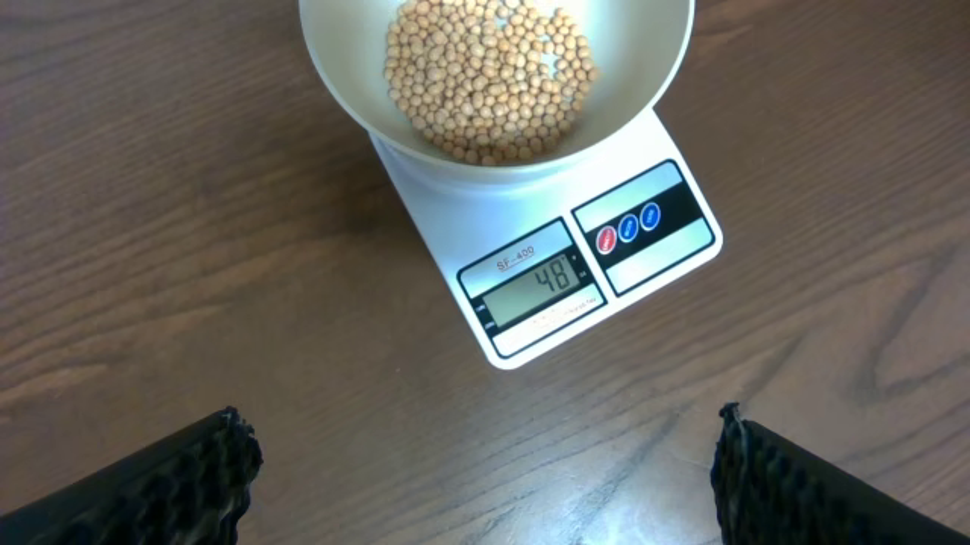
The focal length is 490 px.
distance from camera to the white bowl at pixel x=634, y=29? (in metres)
0.239
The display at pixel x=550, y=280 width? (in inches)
0.8
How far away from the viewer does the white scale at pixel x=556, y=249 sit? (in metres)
0.273
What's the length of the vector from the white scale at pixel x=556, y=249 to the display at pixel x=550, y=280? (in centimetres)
1.8
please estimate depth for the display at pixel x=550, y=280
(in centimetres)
27.2
